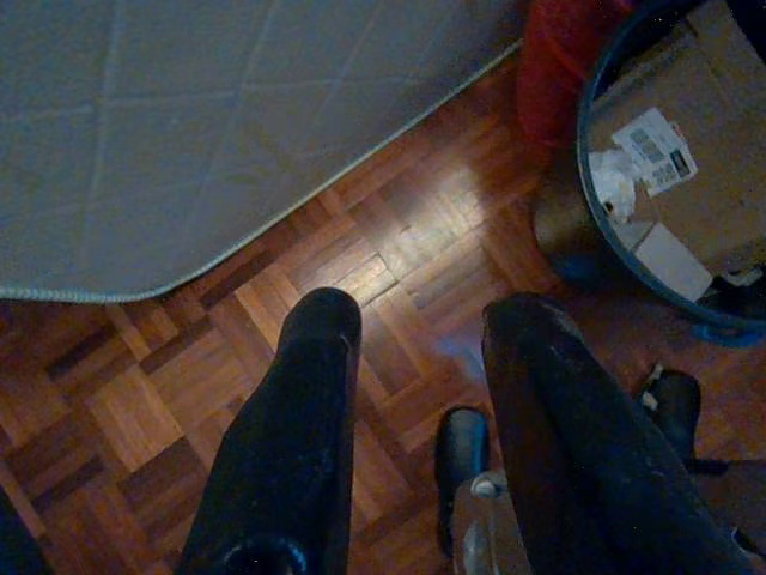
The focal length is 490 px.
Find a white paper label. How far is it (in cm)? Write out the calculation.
Pixel: (655, 146)
Opposite edges: (635, 119), (677, 183)
Span in the image = √((677 - 635)² + (183 - 119)²) = 77 px
Actual span ≈ 7.8 cm
Distance = focal length · actual span / span in the image = 490 · 7.8 / 77 = 49.6 cm
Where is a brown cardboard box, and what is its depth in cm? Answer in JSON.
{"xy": [703, 77], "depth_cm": 43.8}
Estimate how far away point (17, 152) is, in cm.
29.2
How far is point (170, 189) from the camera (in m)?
0.43
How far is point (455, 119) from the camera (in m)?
0.67
